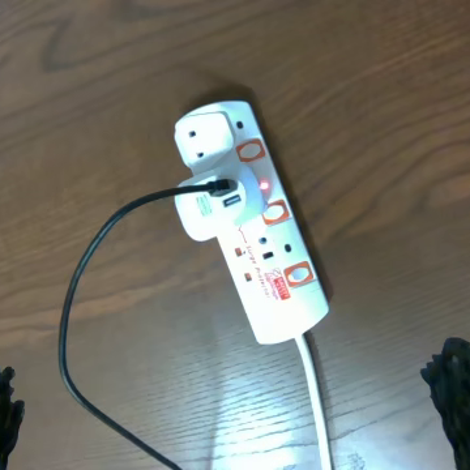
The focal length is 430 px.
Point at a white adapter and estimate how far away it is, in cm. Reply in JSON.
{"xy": [246, 216], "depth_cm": 32.8}
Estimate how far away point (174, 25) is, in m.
0.389
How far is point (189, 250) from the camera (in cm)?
39.7
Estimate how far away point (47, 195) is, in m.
0.434
